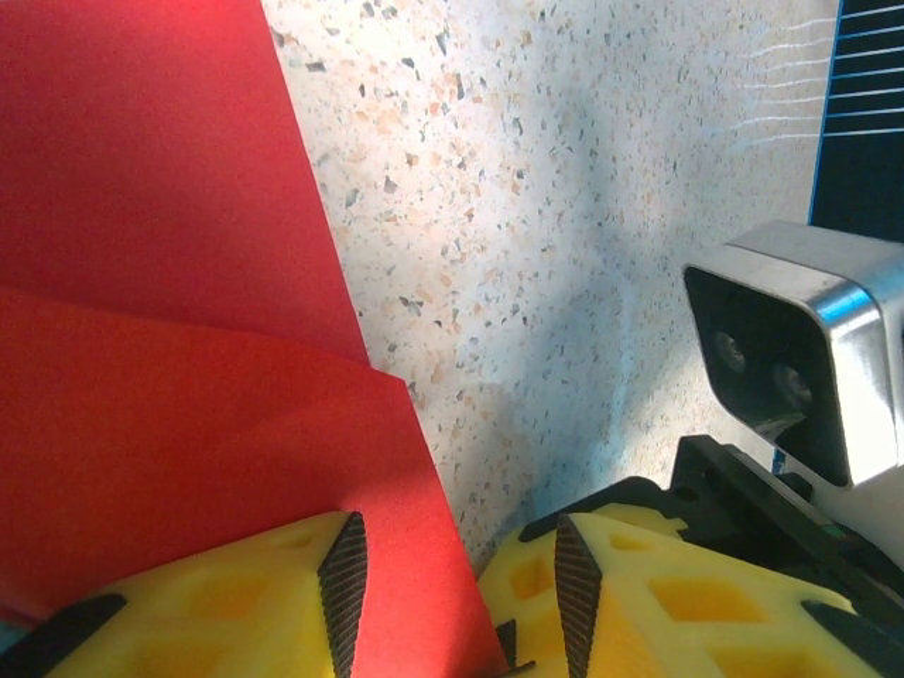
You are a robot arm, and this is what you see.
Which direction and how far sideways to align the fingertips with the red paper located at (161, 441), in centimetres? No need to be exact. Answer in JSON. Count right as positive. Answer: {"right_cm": -4}
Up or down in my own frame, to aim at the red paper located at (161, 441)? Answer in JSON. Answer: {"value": "up"}
